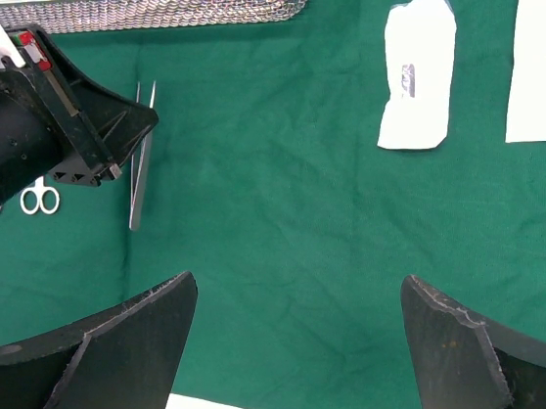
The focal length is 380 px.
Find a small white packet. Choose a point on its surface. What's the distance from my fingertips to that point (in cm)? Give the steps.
Where the fingertips would meet: at (297, 283), depth ~ 14.9 cm
Small white packet: at (421, 29), depth ~ 29.6 cm
Forward = object depth - fingertip depth = 29.6 - 14.9 = 14.7 cm
Right of the fingertips ~ 9.0 cm
Down from the fingertips ~ -18.1 cm
Straight-line distance = sqrt(forward**2 + right**2 + down**2) = sqrt(14.7**2 + 9.0**2 + (-18.1)**2) = 25.0 cm
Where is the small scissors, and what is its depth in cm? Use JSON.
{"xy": [40, 188], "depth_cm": 40.9}
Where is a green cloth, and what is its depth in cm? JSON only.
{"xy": [298, 224], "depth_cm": 33.0}
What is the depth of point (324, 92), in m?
0.322
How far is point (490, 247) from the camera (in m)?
0.288
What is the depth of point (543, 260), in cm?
27.7
